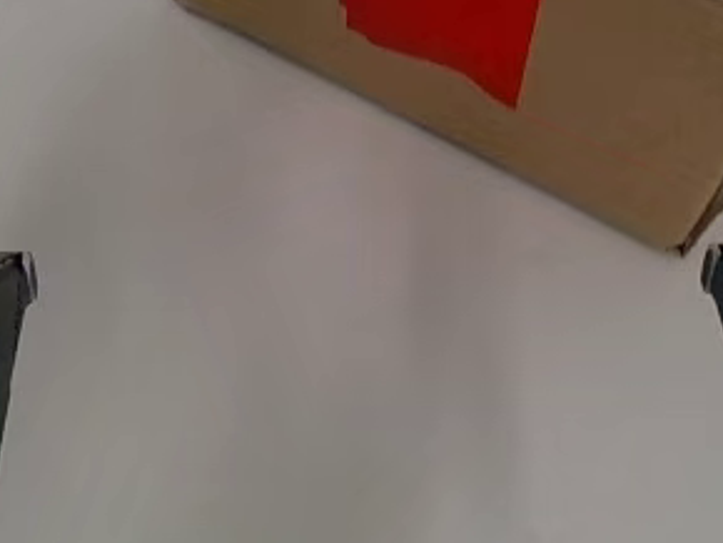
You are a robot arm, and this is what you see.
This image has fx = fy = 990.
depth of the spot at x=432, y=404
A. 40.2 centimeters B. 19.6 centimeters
B
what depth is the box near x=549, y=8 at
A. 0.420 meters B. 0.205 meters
B
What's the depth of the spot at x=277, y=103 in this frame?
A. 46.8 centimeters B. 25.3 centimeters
B
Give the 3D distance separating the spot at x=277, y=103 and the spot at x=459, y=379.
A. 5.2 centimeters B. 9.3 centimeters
B
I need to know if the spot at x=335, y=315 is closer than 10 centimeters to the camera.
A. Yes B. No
B
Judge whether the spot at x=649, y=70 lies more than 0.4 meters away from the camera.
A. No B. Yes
A
